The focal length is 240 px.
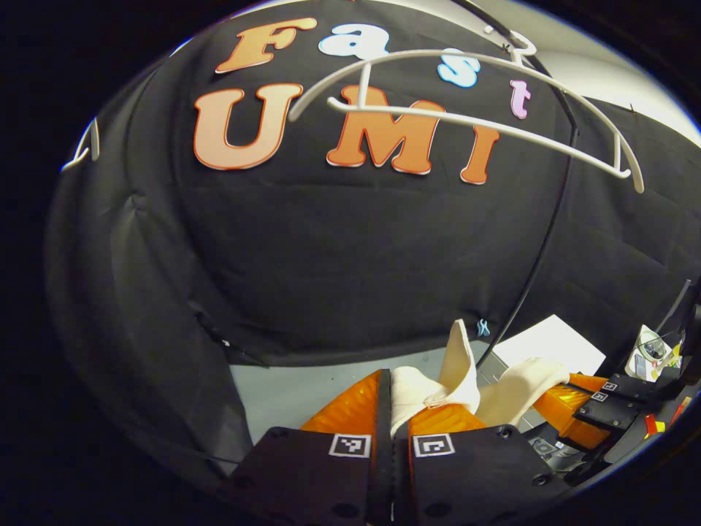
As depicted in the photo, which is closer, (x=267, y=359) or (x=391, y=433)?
(x=391, y=433)

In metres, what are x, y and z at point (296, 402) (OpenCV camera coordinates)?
(-0.269, 0.690, 0.848)

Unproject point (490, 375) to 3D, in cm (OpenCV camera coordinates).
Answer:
(46.5, 45.0, 61.3)

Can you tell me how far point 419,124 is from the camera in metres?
0.58

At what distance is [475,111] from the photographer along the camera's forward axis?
559 millimetres

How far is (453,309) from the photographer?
1.05 meters

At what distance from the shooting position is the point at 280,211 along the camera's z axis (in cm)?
65.4

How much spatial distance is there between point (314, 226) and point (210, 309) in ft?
1.77

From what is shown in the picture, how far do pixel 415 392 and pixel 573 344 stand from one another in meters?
1.05

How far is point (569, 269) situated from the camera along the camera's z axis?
81.5 cm

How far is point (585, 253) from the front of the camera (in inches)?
29.77

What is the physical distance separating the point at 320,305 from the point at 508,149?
3.232ft

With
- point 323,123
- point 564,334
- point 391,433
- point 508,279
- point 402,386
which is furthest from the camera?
point 508,279

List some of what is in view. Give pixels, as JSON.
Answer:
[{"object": "cream cloth", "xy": [461, 383]}, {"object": "white hanger", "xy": [479, 120]}]

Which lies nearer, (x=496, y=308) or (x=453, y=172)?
(x=453, y=172)

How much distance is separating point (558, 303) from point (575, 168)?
88.1 centimetres

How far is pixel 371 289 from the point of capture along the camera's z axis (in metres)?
0.89

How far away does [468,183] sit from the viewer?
709 millimetres
